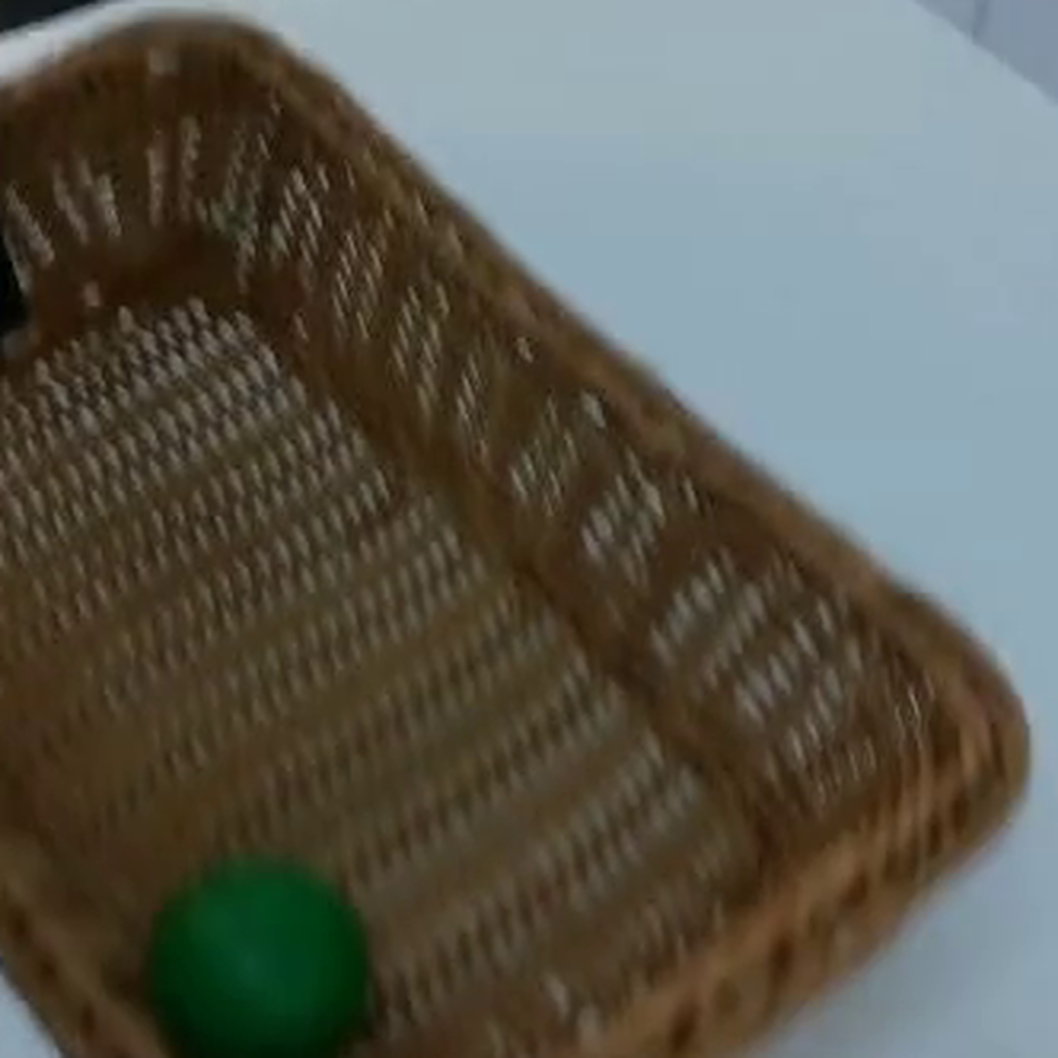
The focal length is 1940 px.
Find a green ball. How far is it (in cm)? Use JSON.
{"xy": [259, 970], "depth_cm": 45.6}
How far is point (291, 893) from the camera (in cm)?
47.0
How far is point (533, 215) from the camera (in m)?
0.75
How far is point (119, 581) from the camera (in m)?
0.57
